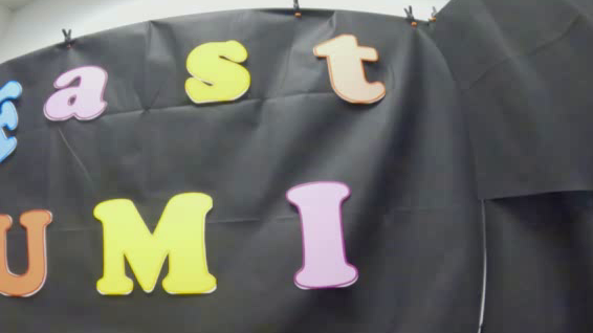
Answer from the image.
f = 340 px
The depth of the point at (x=257, y=15) is 1091 mm.
Between the point at (x=446, y=136) and the point at (x=503, y=178), the one lying at greater depth is the point at (x=446, y=136).
In the comparison between the point at (x=78, y=111) and the point at (x=222, y=327), the closer to the camera is the point at (x=222, y=327).
From the look of it, the point at (x=416, y=304) is 817 mm from the camera.
The point at (x=498, y=152) lies at roughly 863 mm from the camera.
The 3D distance between the point at (x=503, y=178) and the point at (x=498, y=152) comes to 87 mm.
The segment joining the point at (x=446, y=136) and the point at (x=78, y=111) has a length of 1179 mm.
Straight-line distance, the point at (x=222, y=327) to the point at (x=416, y=304): 547 mm.
